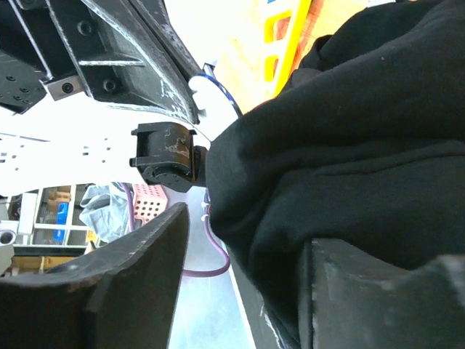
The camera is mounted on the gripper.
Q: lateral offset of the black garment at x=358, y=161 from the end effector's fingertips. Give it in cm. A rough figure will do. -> With respect to the gripper tips, the lateral displacement of the black garment at x=358, y=161 is 5 centimeters to the right.
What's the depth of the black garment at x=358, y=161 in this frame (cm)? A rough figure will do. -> The camera is separated from the black garment at x=358, y=161 by 13 centimeters.
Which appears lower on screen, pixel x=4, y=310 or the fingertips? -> In the image, pixel x=4, y=310 appears lower than the fingertips.
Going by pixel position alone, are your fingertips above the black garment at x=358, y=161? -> No.
